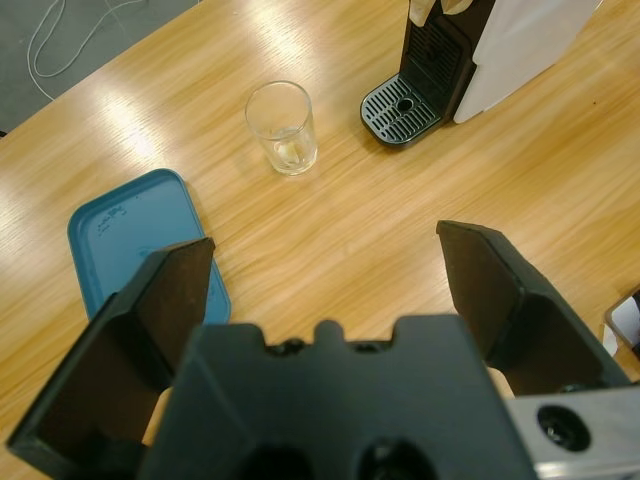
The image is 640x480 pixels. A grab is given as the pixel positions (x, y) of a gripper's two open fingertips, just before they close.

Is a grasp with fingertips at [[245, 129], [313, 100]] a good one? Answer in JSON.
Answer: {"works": true}

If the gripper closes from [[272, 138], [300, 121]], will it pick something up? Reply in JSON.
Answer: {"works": false, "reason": "too_narrow"}

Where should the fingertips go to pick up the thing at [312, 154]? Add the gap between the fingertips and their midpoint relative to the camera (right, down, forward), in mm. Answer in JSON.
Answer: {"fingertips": [[246, 138], [319, 110]], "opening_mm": 90, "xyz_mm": [-50, -155, 341]}

